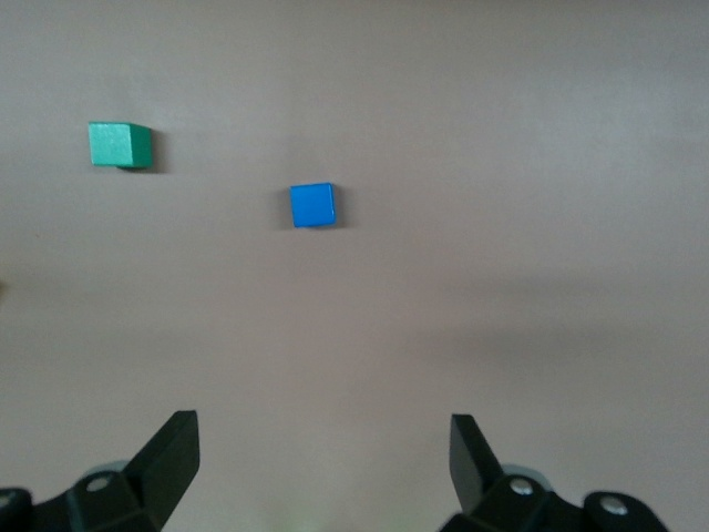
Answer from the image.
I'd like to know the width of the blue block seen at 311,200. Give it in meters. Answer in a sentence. The real width of the blue block seen at 311,200 is roughly 0.051 m.
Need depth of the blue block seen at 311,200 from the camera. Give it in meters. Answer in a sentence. The distance between the lens and the blue block seen at 311,200 is 0.513 m.
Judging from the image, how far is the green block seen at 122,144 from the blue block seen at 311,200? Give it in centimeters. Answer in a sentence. The real-world distance between the green block seen at 122,144 and the blue block seen at 311,200 is approximately 22.8 cm.
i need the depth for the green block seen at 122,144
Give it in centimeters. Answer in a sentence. Measured from the camera, the green block seen at 122,144 is 49.5 cm away.
